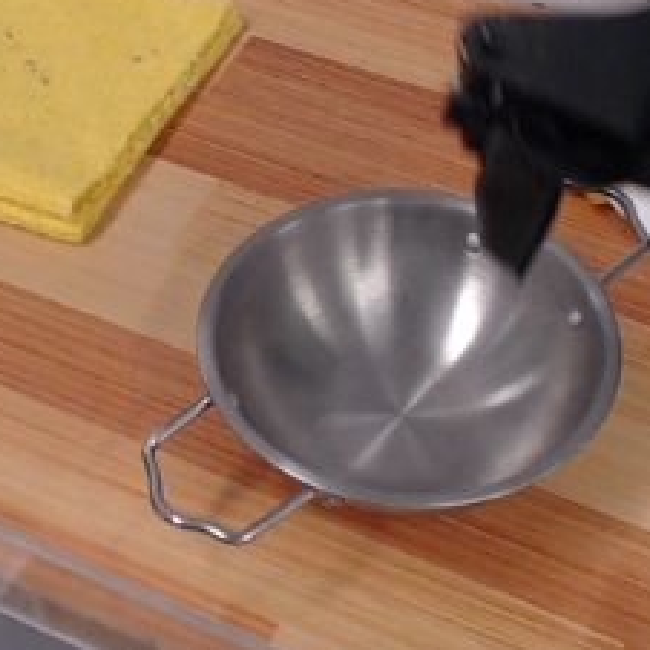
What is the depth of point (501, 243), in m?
0.36
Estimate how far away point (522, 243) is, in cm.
35.5
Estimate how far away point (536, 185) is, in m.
0.33
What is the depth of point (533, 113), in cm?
32.7
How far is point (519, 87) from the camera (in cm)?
33.5
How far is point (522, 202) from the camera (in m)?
0.34
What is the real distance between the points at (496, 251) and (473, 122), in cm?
3.7
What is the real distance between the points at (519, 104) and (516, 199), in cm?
2.2
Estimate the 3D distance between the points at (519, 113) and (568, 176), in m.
0.02
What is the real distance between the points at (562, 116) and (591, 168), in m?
0.02
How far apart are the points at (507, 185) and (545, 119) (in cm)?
1.6
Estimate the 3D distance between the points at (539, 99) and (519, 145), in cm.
0.9
